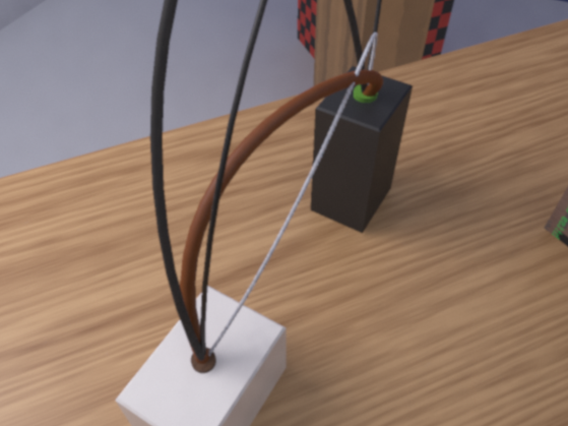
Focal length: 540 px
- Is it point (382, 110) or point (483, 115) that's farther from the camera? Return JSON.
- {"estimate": "point (483, 115)"}
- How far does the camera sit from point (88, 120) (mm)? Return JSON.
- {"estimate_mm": 2057}
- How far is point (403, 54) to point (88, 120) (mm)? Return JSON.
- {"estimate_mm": 1225}
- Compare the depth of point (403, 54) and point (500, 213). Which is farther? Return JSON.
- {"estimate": "point (403, 54)"}
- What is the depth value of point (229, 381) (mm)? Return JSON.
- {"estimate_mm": 420}
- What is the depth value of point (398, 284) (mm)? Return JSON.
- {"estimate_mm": 572}
